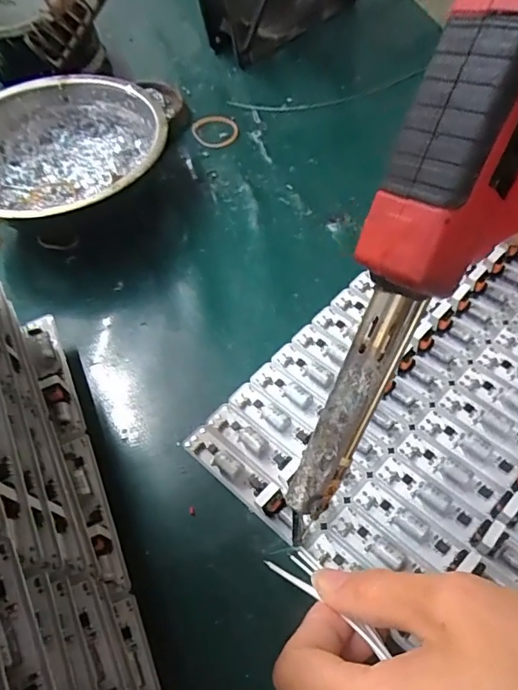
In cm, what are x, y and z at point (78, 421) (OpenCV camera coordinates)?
(-8.2, 3.6, 22.8)

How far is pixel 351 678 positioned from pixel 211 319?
0.622 feet

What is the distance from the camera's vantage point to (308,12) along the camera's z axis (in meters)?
0.42

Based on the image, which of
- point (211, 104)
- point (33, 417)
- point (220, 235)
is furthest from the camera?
point (211, 104)

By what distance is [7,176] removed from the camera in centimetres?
34.7

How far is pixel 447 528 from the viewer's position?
0.19m

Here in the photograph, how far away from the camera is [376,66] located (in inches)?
14.90

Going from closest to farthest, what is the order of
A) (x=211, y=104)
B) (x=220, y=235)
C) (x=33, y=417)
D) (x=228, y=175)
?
(x=33, y=417) < (x=220, y=235) < (x=228, y=175) < (x=211, y=104)

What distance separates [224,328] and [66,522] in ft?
0.42

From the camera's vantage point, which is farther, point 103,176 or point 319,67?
point 319,67

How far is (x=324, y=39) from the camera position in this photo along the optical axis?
0.41m

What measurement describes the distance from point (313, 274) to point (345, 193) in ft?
0.21

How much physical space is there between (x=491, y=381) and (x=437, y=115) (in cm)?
12.8

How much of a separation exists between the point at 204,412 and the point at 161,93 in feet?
0.87

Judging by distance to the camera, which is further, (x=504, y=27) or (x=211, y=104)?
(x=211, y=104)

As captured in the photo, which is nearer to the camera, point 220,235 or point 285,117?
point 220,235

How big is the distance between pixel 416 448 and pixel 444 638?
0.10 meters

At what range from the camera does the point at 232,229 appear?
306 mm

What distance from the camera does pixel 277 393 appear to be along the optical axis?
0.773 feet

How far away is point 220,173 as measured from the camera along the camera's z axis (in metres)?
0.34

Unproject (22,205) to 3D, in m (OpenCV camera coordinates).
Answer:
(-0.146, -0.083, 0.336)

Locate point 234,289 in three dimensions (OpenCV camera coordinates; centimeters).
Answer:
(-1.3, -2.9, 28.0)

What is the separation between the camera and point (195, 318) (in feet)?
0.89
